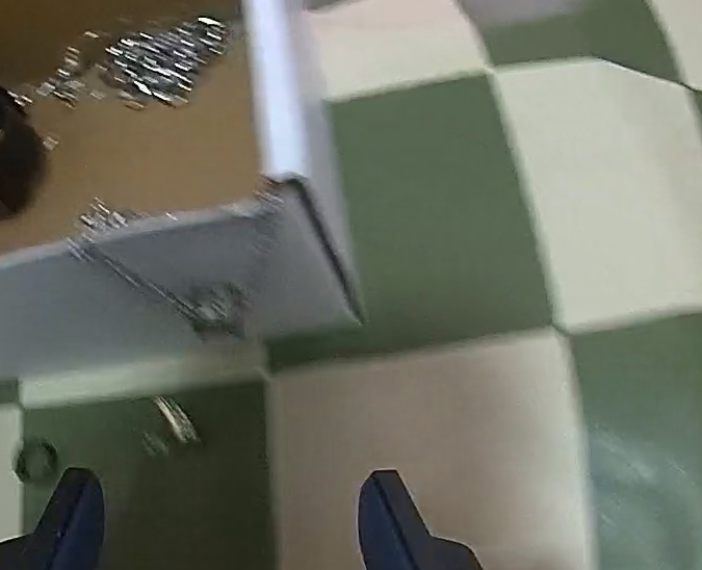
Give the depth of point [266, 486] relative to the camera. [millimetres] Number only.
150
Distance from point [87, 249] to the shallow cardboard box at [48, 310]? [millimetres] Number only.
32
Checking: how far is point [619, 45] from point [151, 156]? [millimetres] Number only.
157
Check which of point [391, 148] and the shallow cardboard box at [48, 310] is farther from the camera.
point [391, 148]
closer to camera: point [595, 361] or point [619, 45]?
point [595, 361]
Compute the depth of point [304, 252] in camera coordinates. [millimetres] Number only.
114
